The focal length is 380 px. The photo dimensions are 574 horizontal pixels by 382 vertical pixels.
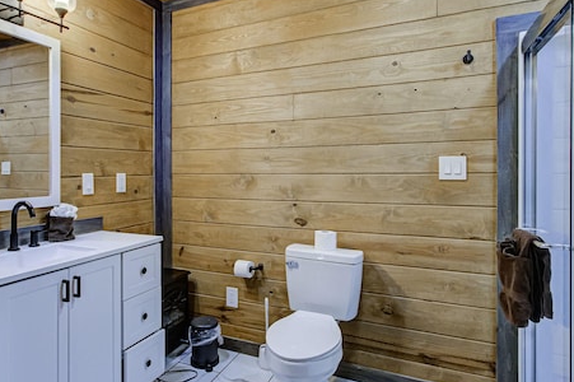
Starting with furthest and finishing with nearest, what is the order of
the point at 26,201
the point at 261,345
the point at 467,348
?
the point at 261,345, the point at 467,348, the point at 26,201

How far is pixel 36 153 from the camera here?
1.82 m

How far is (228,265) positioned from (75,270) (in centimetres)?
117

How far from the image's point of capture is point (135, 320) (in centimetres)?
189

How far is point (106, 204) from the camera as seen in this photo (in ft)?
7.39

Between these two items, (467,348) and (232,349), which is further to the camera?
(232,349)

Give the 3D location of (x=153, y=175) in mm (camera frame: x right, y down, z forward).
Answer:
(-965, -115, 2652)

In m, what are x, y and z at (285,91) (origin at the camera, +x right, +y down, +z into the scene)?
(-0.02, -0.62, 2.37)

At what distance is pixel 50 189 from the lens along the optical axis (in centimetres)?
188

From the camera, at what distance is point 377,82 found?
7.17 ft

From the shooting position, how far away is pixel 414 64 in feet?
6.96

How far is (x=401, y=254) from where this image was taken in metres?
2.19

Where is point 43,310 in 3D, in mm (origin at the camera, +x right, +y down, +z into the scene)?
(-936, 459, 1387)

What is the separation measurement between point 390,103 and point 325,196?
0.63 meters

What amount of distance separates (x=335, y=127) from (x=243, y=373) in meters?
1.56

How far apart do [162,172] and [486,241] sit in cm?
203

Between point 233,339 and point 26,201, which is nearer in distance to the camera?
point 26,201

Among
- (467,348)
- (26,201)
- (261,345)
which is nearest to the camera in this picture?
(26,201)

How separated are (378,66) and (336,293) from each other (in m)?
1.26

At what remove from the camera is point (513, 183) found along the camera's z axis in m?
1.99

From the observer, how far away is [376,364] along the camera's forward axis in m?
2.28

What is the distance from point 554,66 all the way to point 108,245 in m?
2.10

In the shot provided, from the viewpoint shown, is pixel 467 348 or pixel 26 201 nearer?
pixel 26 201
